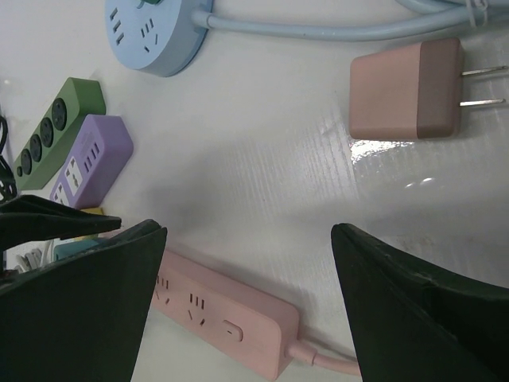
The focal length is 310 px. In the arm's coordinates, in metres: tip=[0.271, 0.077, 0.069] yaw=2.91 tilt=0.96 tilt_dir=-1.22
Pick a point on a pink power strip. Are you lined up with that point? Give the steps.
Pink power strip: pixel (251, 325)
Going straight down, the gripper lands at: (310, 209)
Error right in the image ≈ -0.024 m
Error up in the image ≈ -0.074 m
Image right, in the arm's axes = (cos(yaw), sin(yaw)) = (cos(2.91), sin(2.91)) = (-0.973, 0.230)
Image up, in the arm's axes = (-sin(yaw), cos(yaw)) = (-0.230, -0.973)
Move = error right * image right + error up * image up = -0.024 * (-0.973, 0.230) + (-0.074) * (-0.230, -0.973) = (0.040, 0.066) m
Target = tip + move = (0.271, 0.077) + (0.040, 0.066) = (0.311, 0.143) m
Distance to move = sqrt(0.040^2 + 0.066^2) = 0.077 m
Lined up (within 0.02 m)? 0.077 >= 0.02, so no
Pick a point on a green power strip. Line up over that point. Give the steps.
Green power strip: pixel (80, 99)
Going straight down, the gripper lands at: (310, 209)
Error right in the image ≈ -0.256 m
Error up in the image ≈ 0.092 m
Image right, in the arm's axes = (cos(yaw), sin(yaw)) = (cos(2.91), sin(2.91)) = (-0.973, 0.230)
Image up, in the arm's axes = (-sin(yaw), cos(yaw)) = (-0.230, -0.973)
Move = error right * image right + error up * image up = -0.256 * (-0.973, 0.230) + 0.092 * (-0.230, -0.973) = (0.228, -0.148) m
Target = tip + move = (0.271, 0.077) + (0.228, -0.148) = (0.499, -0.071) m
Distance to move = sqrt(0.228^2 + (-0.148)^2) = 0.272 m
Lined up before moving (within 0.02 m)? 0.272 >= 0.02, so no
